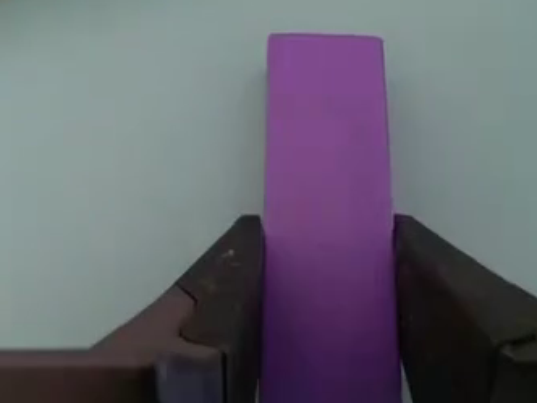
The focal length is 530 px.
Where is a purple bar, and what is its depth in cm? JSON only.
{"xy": [329, 381], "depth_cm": 8.7}
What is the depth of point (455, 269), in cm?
8.0
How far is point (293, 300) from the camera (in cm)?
9.0
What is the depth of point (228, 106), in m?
0.119
